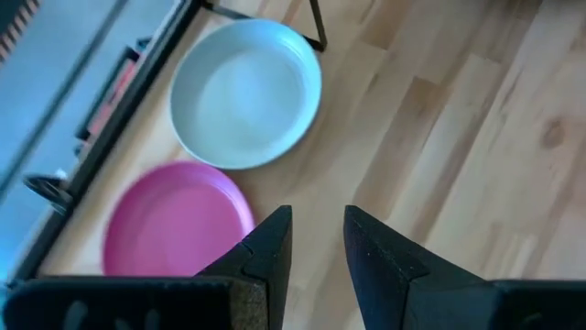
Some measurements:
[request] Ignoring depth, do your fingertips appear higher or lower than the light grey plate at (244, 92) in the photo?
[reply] lower
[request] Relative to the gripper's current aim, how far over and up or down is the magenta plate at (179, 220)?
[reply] 6.1 inches to the left; 5.2 inches down
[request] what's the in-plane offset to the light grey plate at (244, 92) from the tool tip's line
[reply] 3.0 inches to the left; 0.6 inches up
